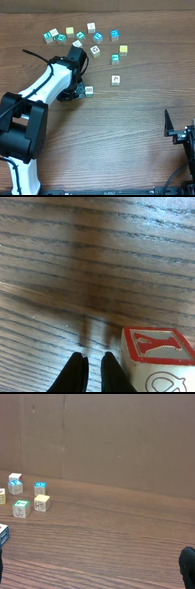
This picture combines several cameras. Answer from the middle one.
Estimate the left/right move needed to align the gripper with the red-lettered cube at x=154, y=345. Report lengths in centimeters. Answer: right: 3.1 centimeters
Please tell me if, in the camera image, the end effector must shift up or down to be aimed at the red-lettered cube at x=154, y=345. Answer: up
